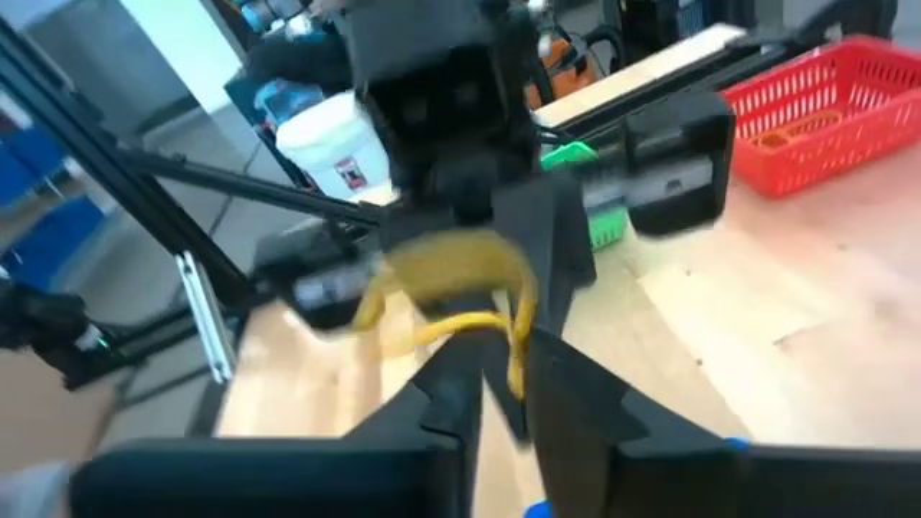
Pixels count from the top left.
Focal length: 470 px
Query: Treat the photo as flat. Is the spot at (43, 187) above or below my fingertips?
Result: above
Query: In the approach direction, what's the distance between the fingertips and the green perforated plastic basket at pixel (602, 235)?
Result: 29.9 cm
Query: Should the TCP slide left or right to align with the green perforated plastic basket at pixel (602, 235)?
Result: right
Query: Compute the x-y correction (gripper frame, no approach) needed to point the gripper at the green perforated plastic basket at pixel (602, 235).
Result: right: 11.3 cm and down: 6.9 cm
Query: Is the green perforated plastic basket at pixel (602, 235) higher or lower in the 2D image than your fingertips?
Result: higher
